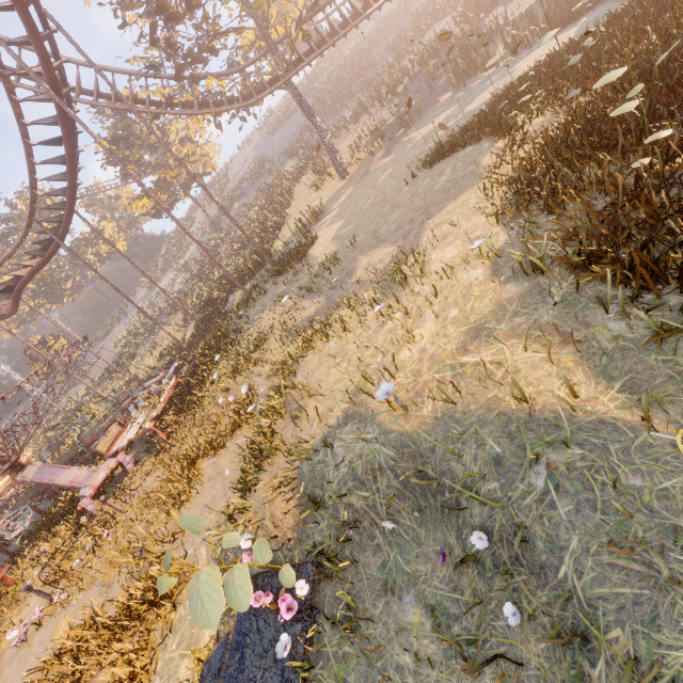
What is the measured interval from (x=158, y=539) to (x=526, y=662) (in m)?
6.76

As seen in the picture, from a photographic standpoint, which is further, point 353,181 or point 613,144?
point 353,181

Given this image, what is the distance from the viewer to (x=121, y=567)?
692cm

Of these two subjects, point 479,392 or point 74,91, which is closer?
point 479,392

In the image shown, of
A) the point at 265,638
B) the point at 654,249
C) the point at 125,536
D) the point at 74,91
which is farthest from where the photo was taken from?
the point at 74,91

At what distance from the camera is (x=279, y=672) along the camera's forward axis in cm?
342

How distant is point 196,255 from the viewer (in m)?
47.5

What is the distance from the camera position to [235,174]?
59.2m

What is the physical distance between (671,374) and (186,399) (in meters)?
12.0

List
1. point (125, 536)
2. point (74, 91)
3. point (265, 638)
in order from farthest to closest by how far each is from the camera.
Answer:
point (74, 91), point (125, 536), point (265, 638)

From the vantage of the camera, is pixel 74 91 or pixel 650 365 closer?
pixel 650 365

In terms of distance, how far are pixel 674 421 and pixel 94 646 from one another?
865 centimetres

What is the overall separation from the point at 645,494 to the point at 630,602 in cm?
56

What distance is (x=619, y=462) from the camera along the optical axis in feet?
6.95

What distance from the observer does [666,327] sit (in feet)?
8.43

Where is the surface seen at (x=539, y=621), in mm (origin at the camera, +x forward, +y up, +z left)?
(2336, -1916, -1354)

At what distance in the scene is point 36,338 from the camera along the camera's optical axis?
37.2 metres

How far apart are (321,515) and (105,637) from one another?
14.8 feet

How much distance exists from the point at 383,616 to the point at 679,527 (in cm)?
278

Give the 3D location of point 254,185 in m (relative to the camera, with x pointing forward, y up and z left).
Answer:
(42.31, 19.37, 10.78)

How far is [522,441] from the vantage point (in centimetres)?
264

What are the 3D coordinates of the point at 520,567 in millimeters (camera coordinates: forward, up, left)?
(2414, -1596, -1264)

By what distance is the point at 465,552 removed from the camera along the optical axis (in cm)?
283
